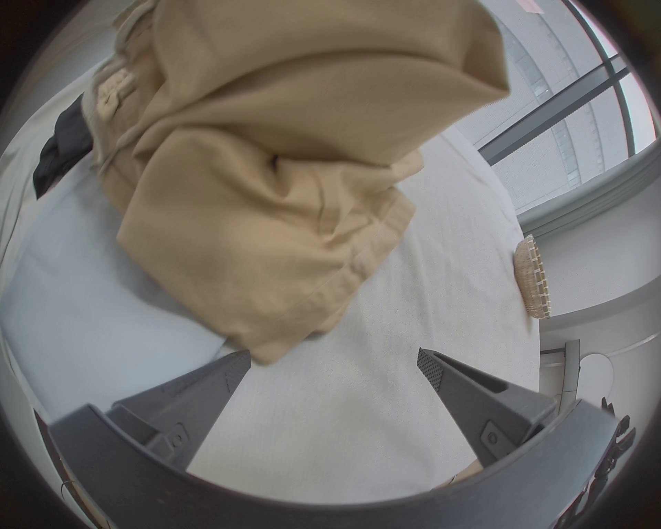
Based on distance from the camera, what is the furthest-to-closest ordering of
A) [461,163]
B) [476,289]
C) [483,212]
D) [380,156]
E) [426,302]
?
1. [461,163]
2. [483,212]
3. [476,289]
4. [426,302]
5. [380,156]

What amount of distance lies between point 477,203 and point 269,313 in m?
0.511

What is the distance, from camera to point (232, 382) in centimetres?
7.3

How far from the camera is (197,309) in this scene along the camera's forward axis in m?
0.075

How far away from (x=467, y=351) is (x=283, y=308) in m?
0.240

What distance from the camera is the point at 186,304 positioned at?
0.073 meters

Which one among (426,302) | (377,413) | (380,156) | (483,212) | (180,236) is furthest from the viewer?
(483,212)

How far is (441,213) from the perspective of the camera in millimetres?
240

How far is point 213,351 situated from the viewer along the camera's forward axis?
78mm

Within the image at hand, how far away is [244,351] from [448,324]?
0.678ft

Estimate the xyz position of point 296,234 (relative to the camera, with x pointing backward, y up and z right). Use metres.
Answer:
(-0.089, 0.015, -0.017)

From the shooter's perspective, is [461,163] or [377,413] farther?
[461,163]

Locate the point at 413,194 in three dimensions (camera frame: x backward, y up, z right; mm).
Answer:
(-218, 96, 113)

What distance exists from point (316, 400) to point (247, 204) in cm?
12.2

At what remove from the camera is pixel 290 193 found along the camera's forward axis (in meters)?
0.078

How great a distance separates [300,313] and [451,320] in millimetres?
186

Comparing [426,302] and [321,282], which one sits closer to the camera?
[321,282]

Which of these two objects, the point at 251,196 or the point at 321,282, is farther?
the point at 321,282

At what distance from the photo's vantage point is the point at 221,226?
0.067 metres

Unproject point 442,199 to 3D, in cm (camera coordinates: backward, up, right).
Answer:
(-25.6, 10.8, 18.7)

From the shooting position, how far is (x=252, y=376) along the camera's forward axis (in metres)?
0.089

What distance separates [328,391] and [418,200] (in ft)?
0.788

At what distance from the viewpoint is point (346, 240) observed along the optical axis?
0.367ft
